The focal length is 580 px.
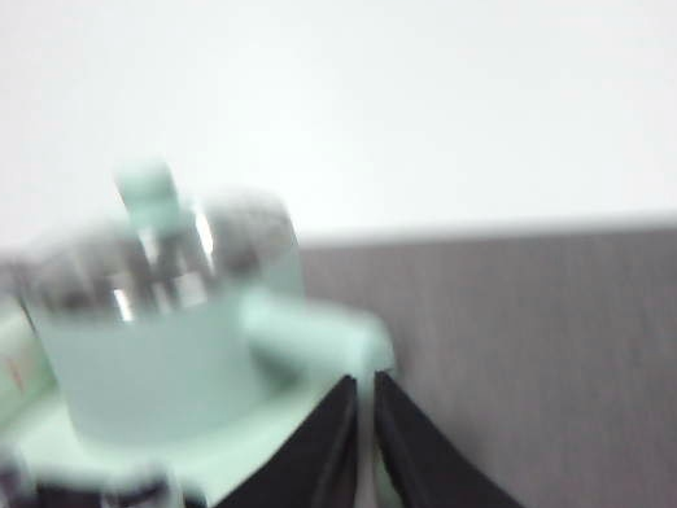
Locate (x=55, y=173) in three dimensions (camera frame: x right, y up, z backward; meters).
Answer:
(-0.408, 0.117, -0.866)

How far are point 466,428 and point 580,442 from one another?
6.9 cm

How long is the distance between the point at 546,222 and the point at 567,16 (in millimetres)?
234

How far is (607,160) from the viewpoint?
66.5 centimetres

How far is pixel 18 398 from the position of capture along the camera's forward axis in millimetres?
372

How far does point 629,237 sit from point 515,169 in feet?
0.496

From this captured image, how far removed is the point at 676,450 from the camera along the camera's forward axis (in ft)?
1.077

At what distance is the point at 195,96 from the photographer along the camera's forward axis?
0.766 meters

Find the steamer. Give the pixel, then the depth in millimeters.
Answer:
(151,364), 305 millimeters

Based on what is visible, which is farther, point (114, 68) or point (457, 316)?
point (114, 68)

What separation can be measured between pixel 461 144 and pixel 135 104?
43.2 cm

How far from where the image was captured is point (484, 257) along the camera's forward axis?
0.640 m

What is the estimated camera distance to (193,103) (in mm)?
770

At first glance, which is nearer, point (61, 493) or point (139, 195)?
point (61, 493)

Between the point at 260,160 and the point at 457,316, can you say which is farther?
the point at 260,160

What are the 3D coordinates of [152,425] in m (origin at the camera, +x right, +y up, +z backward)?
(-0.099, -0.092, -0.318)

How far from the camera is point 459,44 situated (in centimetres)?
66.0

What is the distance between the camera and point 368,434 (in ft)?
0.957
